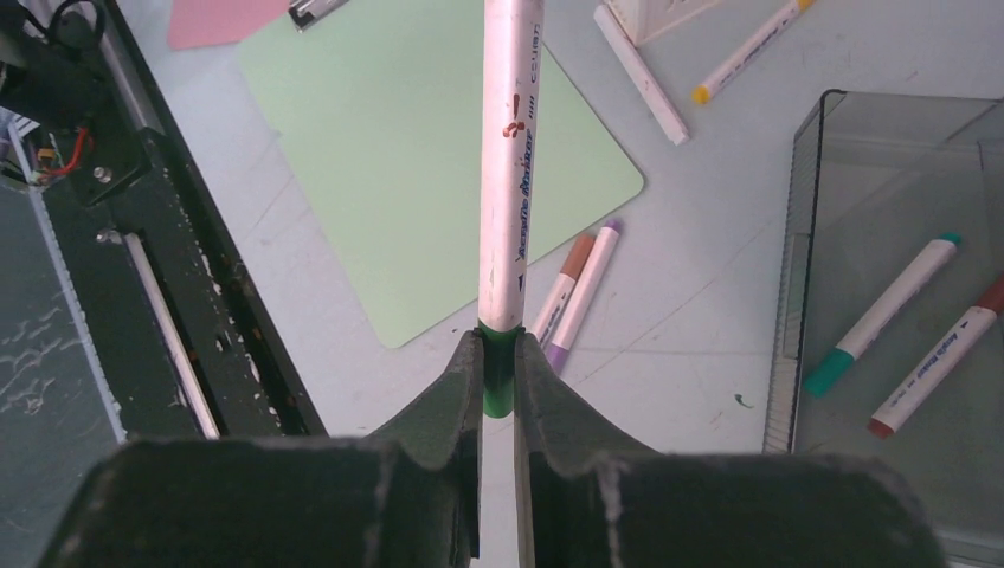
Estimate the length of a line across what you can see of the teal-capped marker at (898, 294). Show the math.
Real size ≈ 12.4 cm
Endpoints: (810, 391), (955, 233)
Size in the image = √((955 − 810)² + (391 − 233)²) = 214 px
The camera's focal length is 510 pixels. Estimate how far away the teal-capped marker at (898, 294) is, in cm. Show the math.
Distance from the camera = focal length × real size ÷ size in the image = 510 × 12.4 ÷ 214 = 29.6 cm
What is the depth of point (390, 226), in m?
0.385
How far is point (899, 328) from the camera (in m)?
0.304
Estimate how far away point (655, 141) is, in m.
0.356
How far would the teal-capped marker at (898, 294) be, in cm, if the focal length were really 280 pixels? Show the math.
Distance from the camera = focal length × real size ÷ size in the image = 280 × 12.4 ÷ 214 = 16.2 cm
